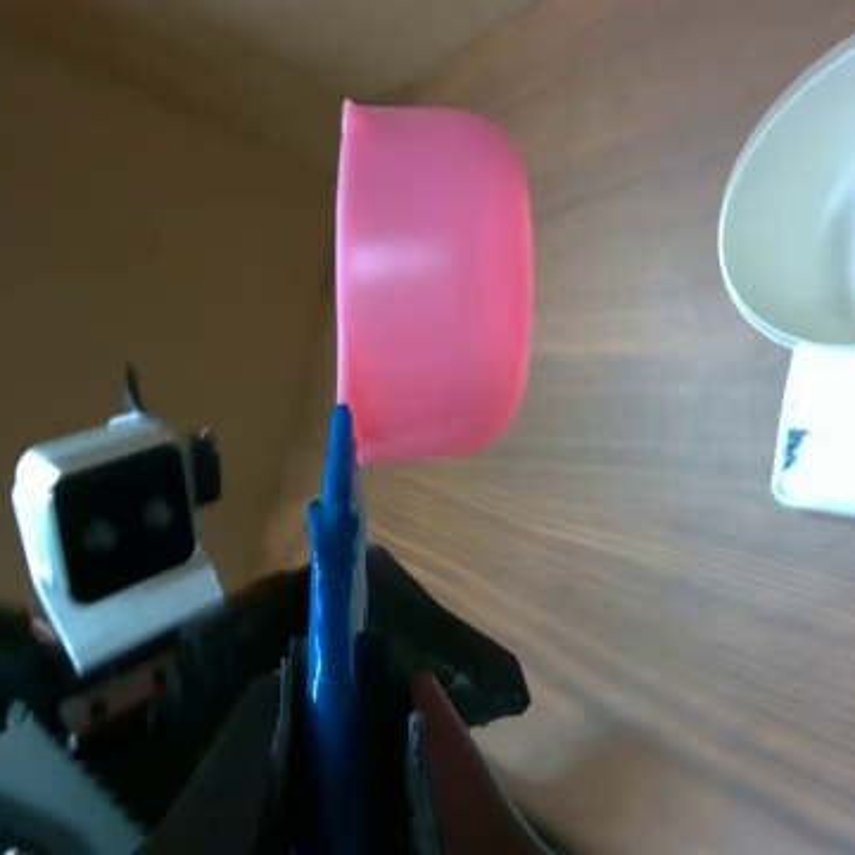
Q1. How wide should I open the fingers to get around the pink scoop at (433, 200)? No need to be exact. Write numbers in words.
A1. thirty-three millimetres

Q2. How long is the pink scoop at (433, 200) please? No need to be exact. Write numbers in words.
A2. sixty-one millimetres

